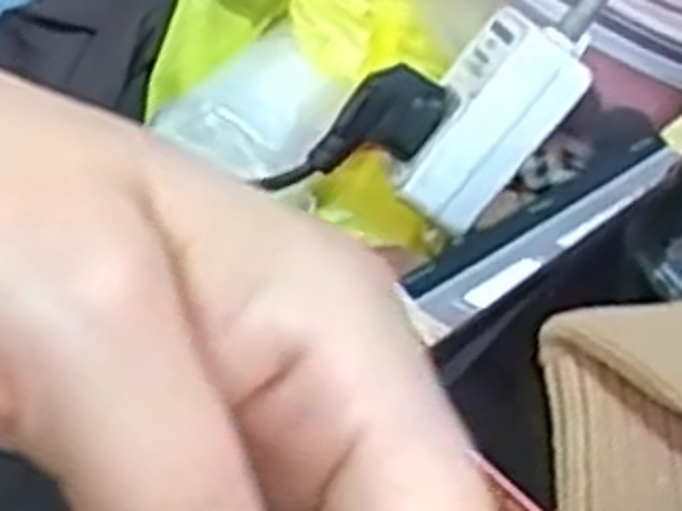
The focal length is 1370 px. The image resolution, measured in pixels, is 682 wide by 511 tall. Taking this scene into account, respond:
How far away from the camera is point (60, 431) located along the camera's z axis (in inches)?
6.04

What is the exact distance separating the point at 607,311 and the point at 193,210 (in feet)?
0.820

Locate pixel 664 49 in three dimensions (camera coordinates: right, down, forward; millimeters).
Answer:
(140, -90, 612)

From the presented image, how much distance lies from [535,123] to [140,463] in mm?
422

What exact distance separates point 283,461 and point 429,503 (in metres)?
0.019

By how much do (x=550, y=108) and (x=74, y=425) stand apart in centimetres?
42.2

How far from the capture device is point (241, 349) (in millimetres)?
165

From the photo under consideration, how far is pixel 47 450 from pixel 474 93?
16.68 inches

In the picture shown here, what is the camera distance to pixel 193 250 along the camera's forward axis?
16.3cm

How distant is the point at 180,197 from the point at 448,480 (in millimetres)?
47

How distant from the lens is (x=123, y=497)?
0.505 feet

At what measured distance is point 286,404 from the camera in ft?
0.553

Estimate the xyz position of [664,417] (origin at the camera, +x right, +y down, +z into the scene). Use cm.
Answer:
(8.6, 4.3, 37.9)

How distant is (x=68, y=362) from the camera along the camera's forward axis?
148 millimetres

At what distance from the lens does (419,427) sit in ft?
0.556

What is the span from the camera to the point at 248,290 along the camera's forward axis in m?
0.164

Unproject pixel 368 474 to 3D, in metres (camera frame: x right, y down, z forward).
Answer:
(0.003, 0.026, 0.168)

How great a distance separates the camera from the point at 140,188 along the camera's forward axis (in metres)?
0.164
